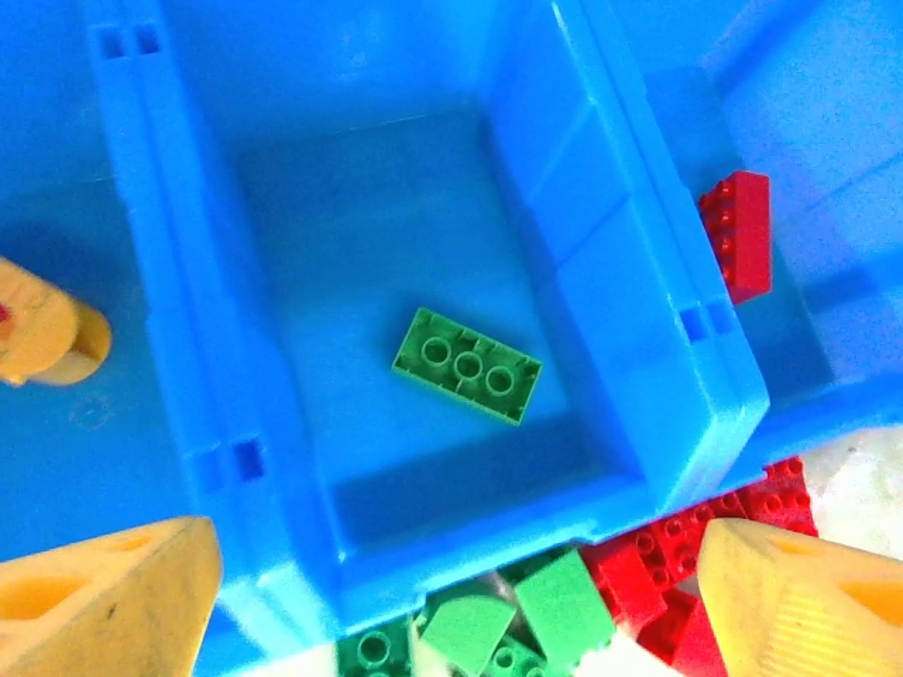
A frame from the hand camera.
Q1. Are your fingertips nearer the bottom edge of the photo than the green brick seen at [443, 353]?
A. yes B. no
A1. A.

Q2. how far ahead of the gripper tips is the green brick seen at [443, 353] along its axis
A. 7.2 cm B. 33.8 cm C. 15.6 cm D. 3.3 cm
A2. C.

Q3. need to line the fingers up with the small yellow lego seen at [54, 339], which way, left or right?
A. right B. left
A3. B.

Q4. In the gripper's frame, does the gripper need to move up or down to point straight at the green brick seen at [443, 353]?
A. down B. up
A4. A.

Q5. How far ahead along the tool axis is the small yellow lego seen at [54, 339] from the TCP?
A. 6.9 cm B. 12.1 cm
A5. B.

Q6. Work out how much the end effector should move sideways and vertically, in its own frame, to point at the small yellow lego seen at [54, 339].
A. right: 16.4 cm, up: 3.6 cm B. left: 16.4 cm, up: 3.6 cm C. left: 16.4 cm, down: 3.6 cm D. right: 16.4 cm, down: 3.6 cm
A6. C.

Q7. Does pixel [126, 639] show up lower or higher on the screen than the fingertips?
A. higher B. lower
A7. B.

